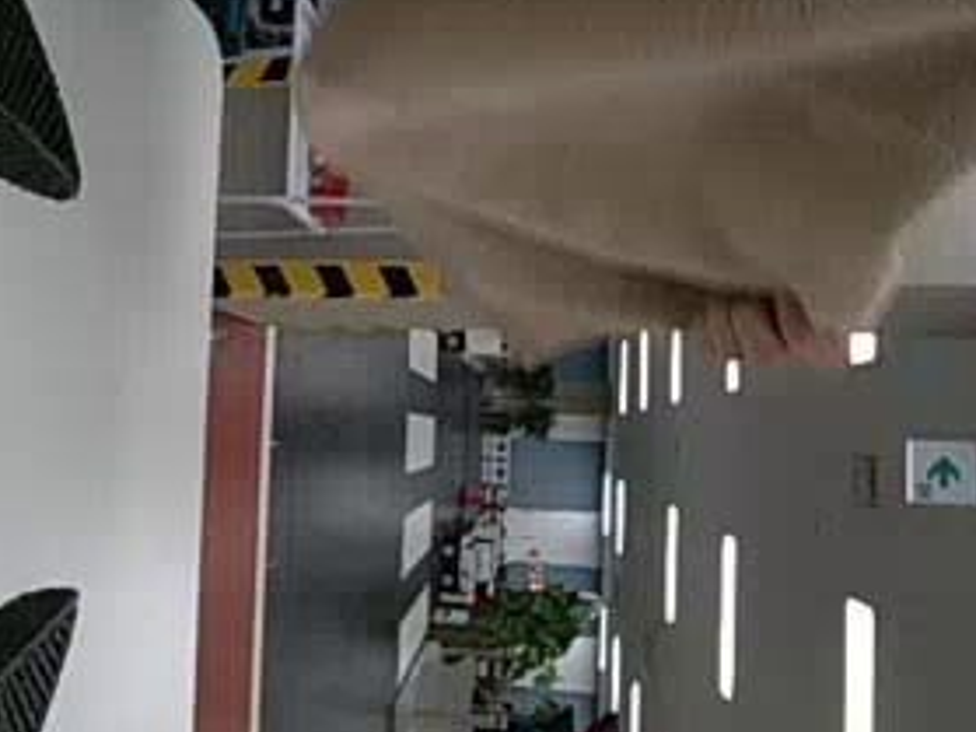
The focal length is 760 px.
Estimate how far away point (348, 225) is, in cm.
211.9
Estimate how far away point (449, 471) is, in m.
9.064
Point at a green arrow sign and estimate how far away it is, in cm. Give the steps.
Location: (946, 471)
Opposite edges: (944, 439), (944, 506)
Size in pixels = 506 − 439 = 67 px
Actual size ≈ 23.9 cm
Depth = focal length × actual size ÷ size in pixels = 760 × 23.9 ÷ 67 = 271.1 cm
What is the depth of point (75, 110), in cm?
43.1
